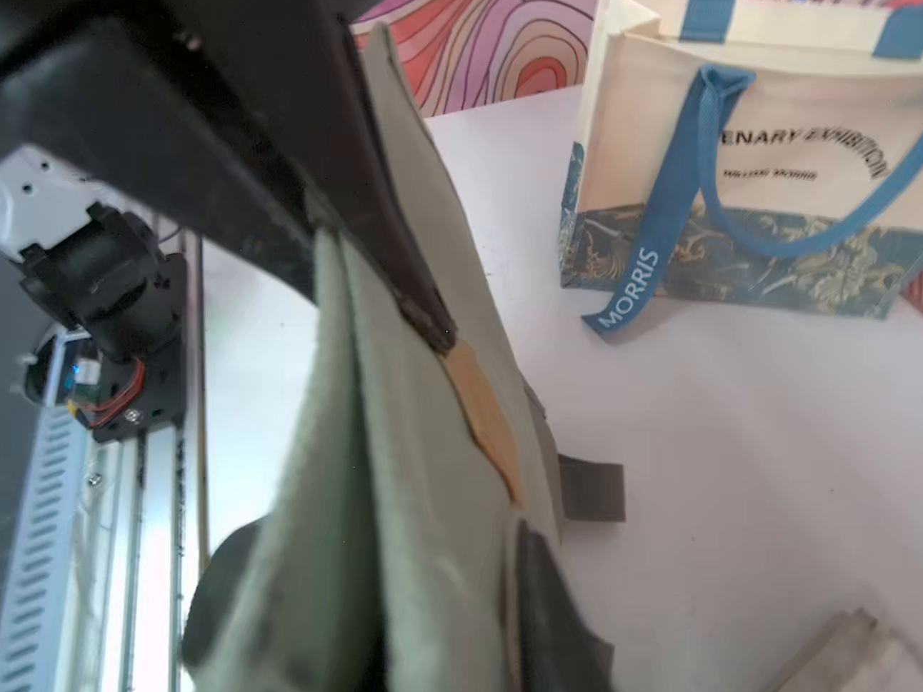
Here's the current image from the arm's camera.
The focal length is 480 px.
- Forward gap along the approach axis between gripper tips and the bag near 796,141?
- The bag near 796,141: 35 cm.
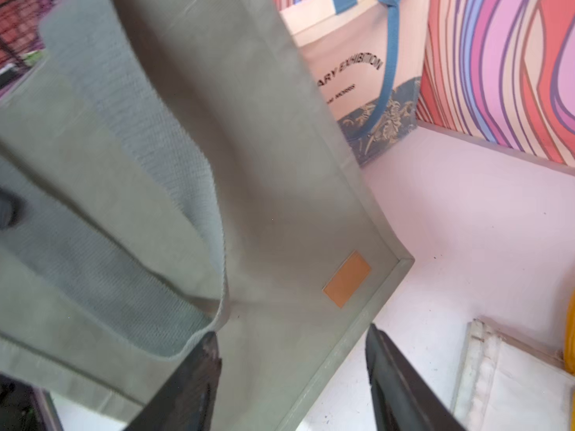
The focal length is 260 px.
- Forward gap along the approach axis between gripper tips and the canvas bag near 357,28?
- The canvas bag near 357,28: 31 cm.
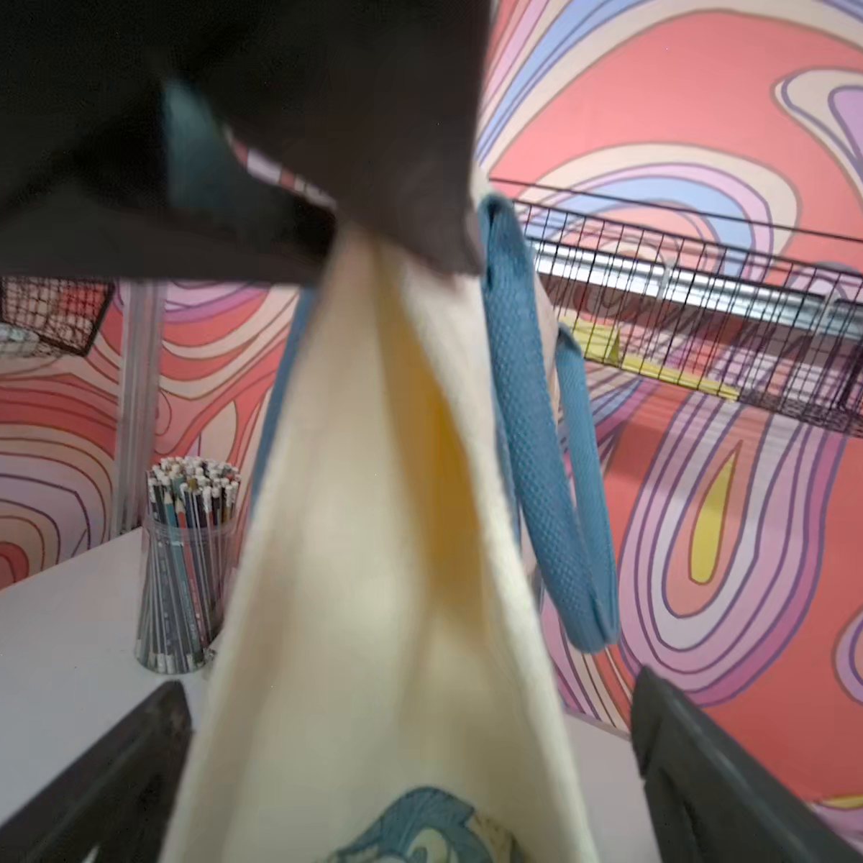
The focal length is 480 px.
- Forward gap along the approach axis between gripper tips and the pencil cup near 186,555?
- The pencil cup near 186,555: 30 cm.
